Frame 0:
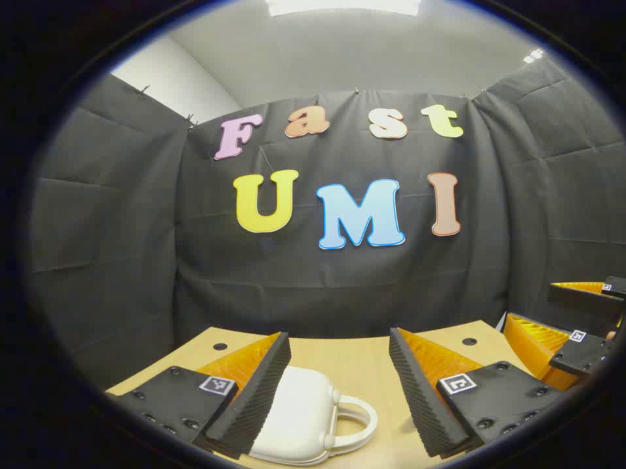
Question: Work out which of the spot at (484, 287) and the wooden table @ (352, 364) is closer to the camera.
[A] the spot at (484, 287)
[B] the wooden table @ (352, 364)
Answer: [B]

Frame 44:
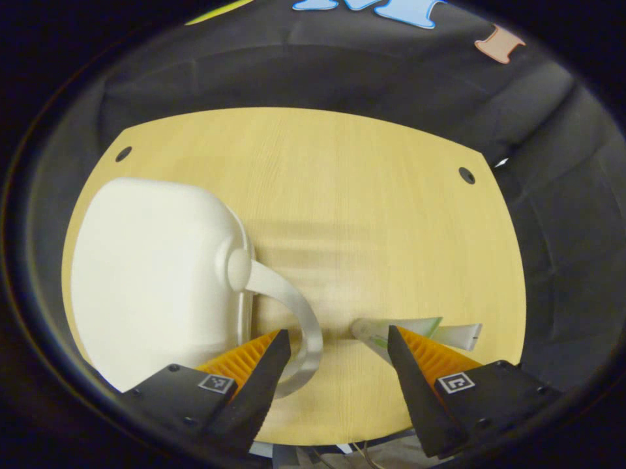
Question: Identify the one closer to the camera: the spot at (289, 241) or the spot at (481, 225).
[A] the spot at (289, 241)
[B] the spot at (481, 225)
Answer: [A]

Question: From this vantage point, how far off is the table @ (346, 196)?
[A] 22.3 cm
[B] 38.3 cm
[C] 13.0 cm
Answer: [B]

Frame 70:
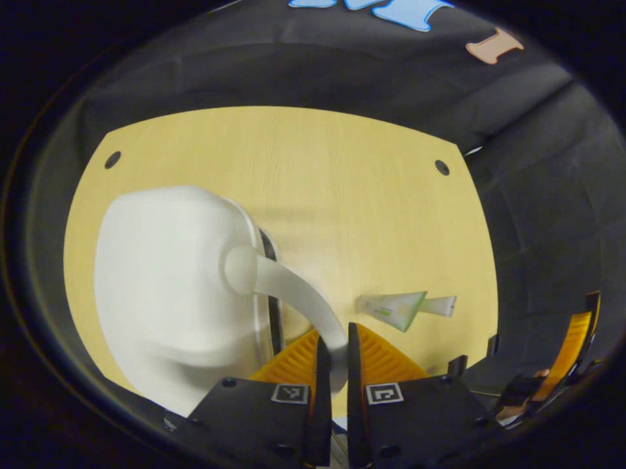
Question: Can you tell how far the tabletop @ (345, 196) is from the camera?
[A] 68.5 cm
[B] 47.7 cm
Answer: [B]

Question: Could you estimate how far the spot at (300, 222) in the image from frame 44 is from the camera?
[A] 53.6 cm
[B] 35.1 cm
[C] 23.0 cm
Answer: [B]

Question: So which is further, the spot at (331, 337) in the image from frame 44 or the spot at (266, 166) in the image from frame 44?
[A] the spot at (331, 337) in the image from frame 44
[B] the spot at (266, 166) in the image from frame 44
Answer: [B]

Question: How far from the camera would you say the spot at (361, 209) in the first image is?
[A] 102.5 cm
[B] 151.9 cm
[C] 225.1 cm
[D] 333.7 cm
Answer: [A]

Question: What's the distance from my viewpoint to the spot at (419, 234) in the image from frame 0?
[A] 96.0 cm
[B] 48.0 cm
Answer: [A]

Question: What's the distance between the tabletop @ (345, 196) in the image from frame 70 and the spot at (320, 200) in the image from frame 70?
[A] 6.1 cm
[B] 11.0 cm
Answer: [A]

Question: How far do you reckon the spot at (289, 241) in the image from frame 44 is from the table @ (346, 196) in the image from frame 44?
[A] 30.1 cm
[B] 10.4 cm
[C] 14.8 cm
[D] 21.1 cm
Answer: [C]

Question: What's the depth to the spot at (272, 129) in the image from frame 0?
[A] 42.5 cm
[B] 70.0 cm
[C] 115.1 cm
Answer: [C]

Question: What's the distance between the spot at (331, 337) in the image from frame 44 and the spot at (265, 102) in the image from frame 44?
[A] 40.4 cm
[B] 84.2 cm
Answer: [B]

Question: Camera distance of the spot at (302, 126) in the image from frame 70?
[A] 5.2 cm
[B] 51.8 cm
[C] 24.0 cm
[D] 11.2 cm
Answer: [B]

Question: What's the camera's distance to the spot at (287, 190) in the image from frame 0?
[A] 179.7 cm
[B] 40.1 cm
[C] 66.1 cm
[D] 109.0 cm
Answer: [D]

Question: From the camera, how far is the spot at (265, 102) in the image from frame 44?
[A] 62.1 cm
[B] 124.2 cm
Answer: [A]

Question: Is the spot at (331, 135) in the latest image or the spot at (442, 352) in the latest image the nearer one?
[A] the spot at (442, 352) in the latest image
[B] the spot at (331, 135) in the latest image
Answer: [A]

